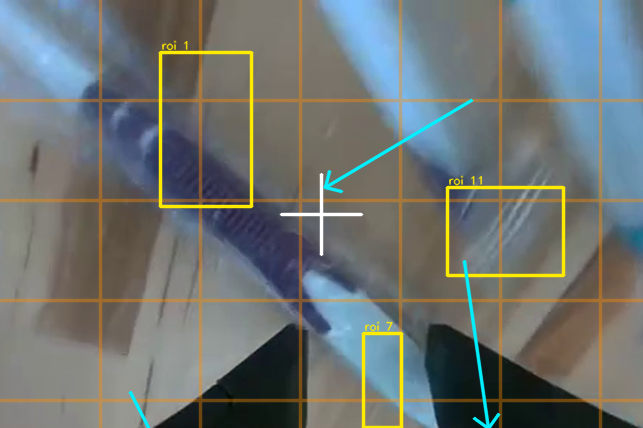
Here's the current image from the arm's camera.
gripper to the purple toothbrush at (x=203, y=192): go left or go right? Looks like left.
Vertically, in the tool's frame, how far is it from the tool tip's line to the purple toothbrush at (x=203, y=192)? Approximately 3.7 cm up.
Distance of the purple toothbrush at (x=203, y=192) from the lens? Maybe 9.6 cm.
